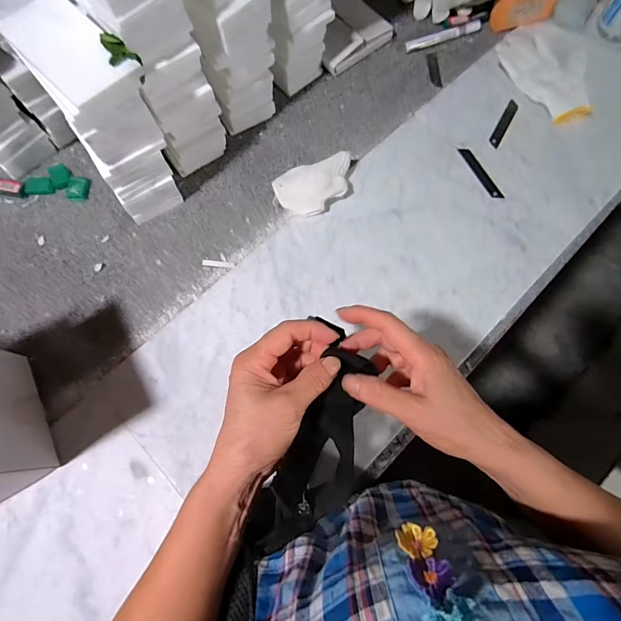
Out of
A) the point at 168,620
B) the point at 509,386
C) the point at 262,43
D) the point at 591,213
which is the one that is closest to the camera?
the point at 168,620

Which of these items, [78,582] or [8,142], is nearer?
[78,582]

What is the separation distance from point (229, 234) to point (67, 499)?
1.268 feet

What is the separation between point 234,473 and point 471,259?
441mm

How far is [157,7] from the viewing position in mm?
380

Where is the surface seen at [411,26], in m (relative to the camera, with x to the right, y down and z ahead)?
(0.182, -0.512, 0.688)

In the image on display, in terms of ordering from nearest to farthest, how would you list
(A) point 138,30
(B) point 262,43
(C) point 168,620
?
(C) point 168,620
(A) point 138,30
(B) point 262,43

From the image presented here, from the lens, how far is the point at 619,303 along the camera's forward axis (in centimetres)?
141.2

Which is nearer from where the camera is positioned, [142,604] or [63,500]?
[142,604]

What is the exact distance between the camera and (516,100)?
0.627 meters

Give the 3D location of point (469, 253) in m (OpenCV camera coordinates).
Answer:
(0.226, -0.081, 0.543)

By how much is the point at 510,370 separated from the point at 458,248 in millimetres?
989

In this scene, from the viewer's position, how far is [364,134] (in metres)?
0.616

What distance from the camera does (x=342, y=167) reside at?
550 mm

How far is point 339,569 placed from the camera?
22.1cm

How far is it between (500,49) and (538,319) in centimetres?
103.2

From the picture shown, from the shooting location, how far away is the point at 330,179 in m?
0.541

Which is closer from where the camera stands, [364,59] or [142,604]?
[142,604]

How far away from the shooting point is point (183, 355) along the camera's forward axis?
489mm

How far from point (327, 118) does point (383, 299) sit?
1.069 feet

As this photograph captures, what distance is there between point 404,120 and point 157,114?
381 millimetres

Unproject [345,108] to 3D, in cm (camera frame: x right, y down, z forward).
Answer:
(5.8, -33.3, 63.0)

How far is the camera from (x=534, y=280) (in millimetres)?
531
